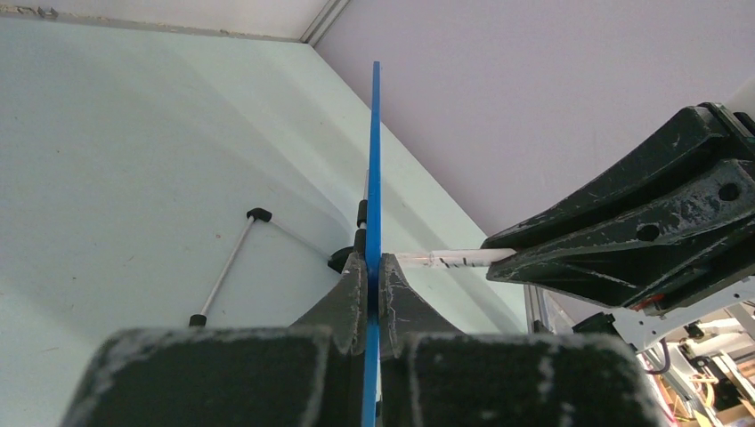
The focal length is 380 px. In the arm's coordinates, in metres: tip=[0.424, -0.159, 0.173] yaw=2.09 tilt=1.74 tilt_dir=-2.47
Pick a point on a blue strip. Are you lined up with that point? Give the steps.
Blue strip: pixel (373, 246)
Going straight down, the gripper lands at: (184, 422)
Offset right in the image ≈ -0.008 m (as if seen from straight overhead; perspective puts the point's pixel right of the landing spot)
Offset up in the image ≈ -0.004 m
Image right, in the arm's axes = (cos(yaw), sin(yaw)) = (cos(2.09), sin(2.09)) = (-0.496, 0.868)
Image up, in the arm's axes = (-sin(yaw), cos(yaw)) = (-0.868, -0.496)
Move = offset right × image right + offset up × image up = -0.008 × (-0.496, 0.868) + (-0.004) × (-0.868, -0.496) = (0.007, -0.005) m
Target = tip + move = (0.424, -0.159) + (0.007, -0.005) = (0.431, -0.164) m
Distance to move = √(0.007² + (-0.005)²) = 0.009 m
Lined up (within 0.02 m)? 0.009 < 0.02, so yes
